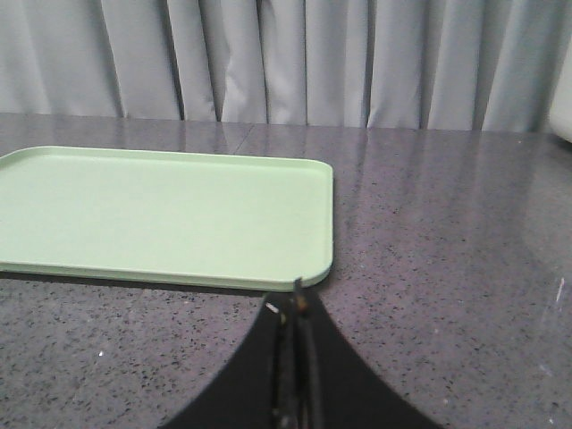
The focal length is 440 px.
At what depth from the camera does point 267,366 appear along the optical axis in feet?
0.26

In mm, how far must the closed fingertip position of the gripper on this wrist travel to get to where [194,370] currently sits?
130

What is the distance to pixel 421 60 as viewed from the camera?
0.68 meters

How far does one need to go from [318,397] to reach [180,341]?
0.638 ft

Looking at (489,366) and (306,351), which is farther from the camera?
(489,366)

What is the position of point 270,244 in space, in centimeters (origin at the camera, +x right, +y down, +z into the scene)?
(-1.5, 3.1, 34.5)

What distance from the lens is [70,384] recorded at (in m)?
0.22

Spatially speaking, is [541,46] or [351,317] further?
[541,46]

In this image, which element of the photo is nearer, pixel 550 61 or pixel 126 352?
pixel 126 352

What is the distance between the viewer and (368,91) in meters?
0.72

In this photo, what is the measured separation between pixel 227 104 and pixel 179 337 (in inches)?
22.49

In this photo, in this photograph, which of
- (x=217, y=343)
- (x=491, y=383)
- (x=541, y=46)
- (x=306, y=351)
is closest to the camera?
(x=306, y=351)

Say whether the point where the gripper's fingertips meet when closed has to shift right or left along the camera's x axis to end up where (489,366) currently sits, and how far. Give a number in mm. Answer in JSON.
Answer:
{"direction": "right", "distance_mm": 103}

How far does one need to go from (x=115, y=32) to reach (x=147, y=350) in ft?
2.13

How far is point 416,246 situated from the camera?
1.144 feet

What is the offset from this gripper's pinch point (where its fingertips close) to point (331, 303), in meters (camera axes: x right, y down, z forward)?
(0.026, 0.031, 0.160)

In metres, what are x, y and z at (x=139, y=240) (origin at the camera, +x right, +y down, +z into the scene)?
(-0.118, 0.028, 0.348)

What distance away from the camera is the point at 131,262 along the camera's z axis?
1.043 feet

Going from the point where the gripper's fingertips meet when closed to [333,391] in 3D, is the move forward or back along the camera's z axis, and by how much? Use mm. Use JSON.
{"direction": "back", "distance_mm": 47}

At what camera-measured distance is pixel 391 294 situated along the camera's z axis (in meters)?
0.29

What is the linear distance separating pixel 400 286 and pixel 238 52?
1.783 ft

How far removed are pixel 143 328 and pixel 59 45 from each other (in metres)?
0.68

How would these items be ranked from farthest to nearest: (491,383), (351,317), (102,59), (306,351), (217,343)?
(102,59), (351,317), (217,343), (491,383), (306,351)

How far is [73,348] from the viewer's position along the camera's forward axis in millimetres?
240

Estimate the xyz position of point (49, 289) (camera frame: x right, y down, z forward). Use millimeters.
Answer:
(-158, 55, 291)

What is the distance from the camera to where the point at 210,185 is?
0.47 metres

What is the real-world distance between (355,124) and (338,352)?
0.68m
